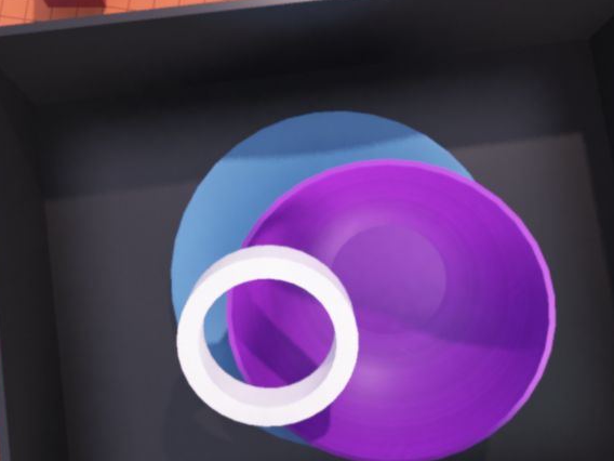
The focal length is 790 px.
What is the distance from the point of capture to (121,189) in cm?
53.1

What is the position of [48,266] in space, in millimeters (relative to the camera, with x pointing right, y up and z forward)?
(-169, -24, 514)

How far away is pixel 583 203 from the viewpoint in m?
0.548

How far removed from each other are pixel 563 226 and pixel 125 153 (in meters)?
0.303

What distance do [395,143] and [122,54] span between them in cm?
18.6

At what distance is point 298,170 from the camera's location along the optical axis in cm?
53.1

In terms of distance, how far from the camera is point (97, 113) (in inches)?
21.16

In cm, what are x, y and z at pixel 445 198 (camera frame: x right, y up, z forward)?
(8.2, 1.9, 46.8)

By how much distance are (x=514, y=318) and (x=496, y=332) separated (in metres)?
0.017

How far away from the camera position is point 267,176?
0.527 m

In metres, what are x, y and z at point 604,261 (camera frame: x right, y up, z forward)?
(0.203, -0.021, 0.543)

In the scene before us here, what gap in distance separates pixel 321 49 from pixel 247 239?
14.7 cm

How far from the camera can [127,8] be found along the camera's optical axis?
1.812 feet

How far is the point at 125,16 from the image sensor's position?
0.427 m

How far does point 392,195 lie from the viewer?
481mm

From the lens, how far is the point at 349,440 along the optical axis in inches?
18.83
